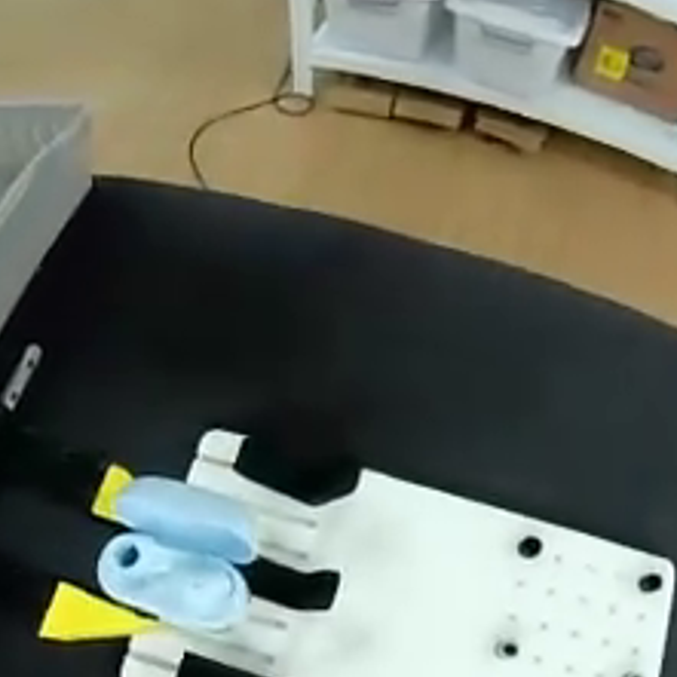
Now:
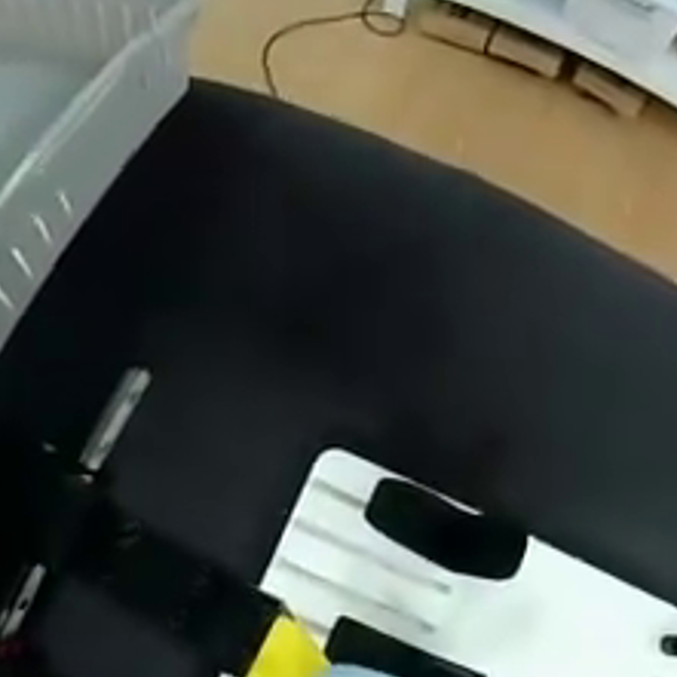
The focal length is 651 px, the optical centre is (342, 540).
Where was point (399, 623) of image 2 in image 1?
[278, 554]
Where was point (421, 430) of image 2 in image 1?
[289, 409]
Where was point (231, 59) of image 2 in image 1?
[159, 157]
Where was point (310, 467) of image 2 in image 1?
[197, 447]
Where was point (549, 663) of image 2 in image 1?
[407, 570]
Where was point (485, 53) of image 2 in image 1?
[391, 117]
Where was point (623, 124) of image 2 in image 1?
[529, 159]
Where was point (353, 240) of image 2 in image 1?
[223, 277]
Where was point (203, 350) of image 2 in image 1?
[114, 375]
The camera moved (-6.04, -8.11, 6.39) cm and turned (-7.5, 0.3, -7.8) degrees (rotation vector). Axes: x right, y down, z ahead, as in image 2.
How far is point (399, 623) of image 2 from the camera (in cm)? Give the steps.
Same point in image 1: (278, 554)
Lens distortion: small
Without the rotation = (278, 554) rotated by (7.5, -0.3, 7.8) degrees = (279, 460)
Disparity in y = 460 − 623 = -163 px
Pixels from centre = 460 − 540 = -80 px
Depth = (focal length × move down − pixels from centre × move ahead) ÷ disparity = (651 × (-8.11) − (-80) × 6.39) ÷ (-163) = (-5279.61 − (-511.2)) ÷ (-163) = -4768.41 ÷ (-163) = 29.3 cm
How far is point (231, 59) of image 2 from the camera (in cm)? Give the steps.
Same point in image 1: (159, 157)
Lens distortion: too large to triangulate
Depth ≈ 118.5 cm
